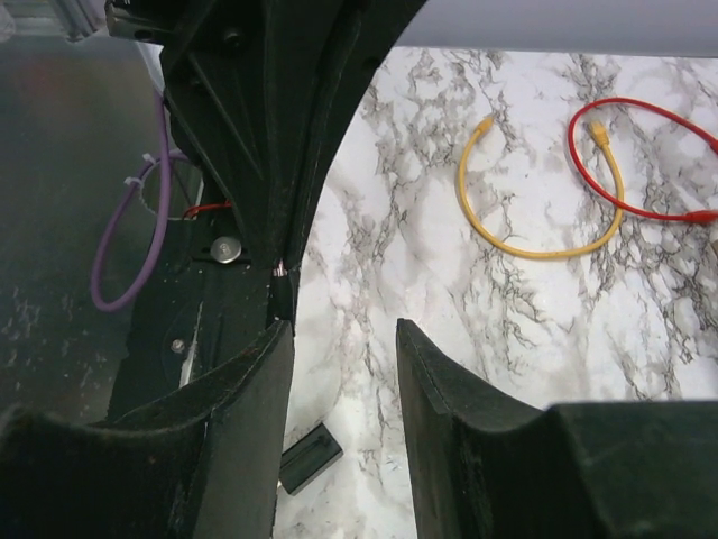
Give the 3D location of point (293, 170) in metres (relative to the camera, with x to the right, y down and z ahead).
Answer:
(-0.023, -0.034, 0.148)

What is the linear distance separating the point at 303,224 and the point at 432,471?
0.11 meters

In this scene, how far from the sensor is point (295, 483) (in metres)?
0.31

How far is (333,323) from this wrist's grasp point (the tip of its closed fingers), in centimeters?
25.6

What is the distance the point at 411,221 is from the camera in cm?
45.7

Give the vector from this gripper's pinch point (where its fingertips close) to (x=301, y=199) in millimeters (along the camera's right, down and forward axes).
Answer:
(-16, -46, 9)

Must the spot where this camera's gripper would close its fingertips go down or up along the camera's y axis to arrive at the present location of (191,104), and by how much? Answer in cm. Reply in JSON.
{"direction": "up", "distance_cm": 8.1}

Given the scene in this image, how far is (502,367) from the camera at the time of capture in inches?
15.13

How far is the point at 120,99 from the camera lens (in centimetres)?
53.5

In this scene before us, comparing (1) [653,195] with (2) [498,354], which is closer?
(2) [498,354]

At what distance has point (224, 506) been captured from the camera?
0.07m

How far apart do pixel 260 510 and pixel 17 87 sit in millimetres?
669

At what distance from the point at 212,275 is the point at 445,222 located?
23.9 cm

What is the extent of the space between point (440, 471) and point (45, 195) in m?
0.54

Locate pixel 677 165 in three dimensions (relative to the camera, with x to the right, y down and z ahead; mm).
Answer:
(361, -122, 499)

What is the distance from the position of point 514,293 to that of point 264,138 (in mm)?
330

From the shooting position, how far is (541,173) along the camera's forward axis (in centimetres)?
49.0

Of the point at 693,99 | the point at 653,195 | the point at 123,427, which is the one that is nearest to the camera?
the point at 123,427

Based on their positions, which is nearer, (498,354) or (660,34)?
(498,354)

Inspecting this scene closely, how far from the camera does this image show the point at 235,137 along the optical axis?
0.501 feet

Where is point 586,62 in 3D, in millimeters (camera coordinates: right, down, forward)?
(300, -280, 583)

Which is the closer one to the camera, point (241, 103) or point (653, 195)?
point (241, 103)

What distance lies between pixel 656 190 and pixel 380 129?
0.32 metres

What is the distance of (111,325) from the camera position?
39.7 centimetres

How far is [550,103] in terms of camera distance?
0.54 meters

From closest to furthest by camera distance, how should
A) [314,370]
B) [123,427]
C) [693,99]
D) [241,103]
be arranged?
[123,427]
[241,103]
[314,370]
[693,99]

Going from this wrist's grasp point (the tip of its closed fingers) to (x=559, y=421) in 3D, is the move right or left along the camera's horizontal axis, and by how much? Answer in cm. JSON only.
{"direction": "right", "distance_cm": 2.1}
